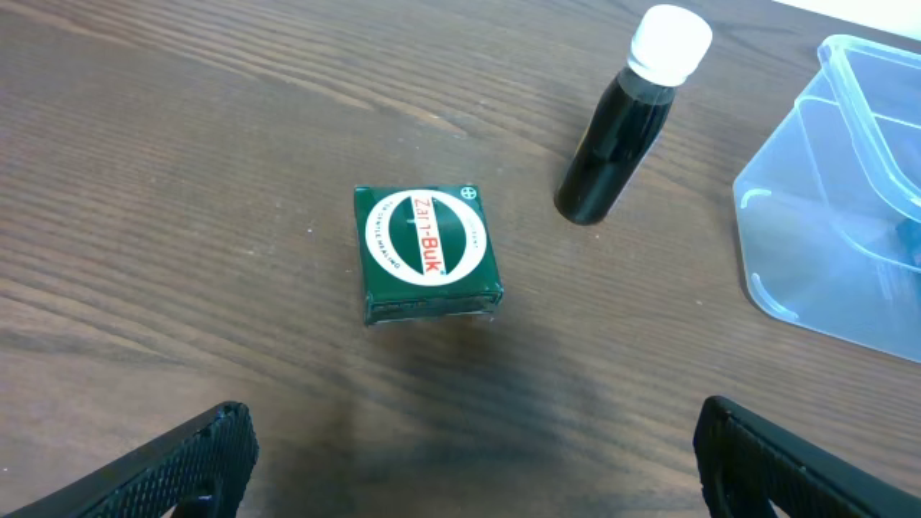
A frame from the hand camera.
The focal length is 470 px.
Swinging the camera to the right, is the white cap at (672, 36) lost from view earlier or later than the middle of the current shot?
later

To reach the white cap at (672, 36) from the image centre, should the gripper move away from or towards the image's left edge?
away from

